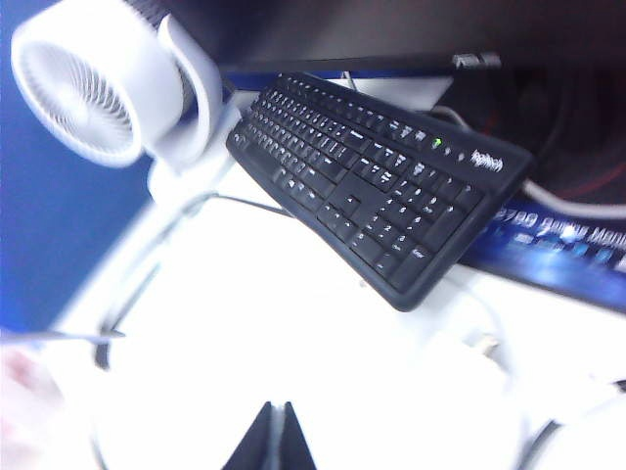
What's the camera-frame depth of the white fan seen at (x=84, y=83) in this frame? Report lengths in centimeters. About 59.4 centimeters.
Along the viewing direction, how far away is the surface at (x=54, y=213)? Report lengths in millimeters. About 720 millimeters.
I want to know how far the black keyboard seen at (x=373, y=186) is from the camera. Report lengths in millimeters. About 405 millimeters.
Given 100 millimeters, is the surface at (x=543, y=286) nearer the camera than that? No.
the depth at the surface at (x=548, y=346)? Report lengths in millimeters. About 287 millimeters.
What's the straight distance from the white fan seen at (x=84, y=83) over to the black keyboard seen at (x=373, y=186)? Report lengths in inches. About 17.2 inches.
